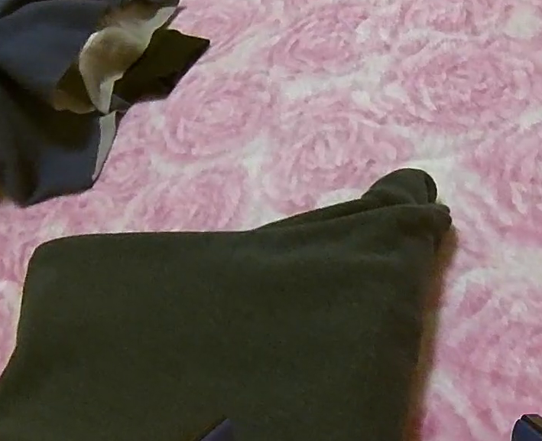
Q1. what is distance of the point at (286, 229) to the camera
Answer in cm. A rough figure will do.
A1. 39 cm.

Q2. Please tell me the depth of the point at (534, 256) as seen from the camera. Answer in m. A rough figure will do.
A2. 0.34 m.

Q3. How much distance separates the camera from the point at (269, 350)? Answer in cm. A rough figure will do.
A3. 35 cm.

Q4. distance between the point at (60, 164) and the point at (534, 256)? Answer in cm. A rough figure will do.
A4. 48 cm.

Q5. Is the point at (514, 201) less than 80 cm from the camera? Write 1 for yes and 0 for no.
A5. 1

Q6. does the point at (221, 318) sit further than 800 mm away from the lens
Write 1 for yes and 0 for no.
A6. 0

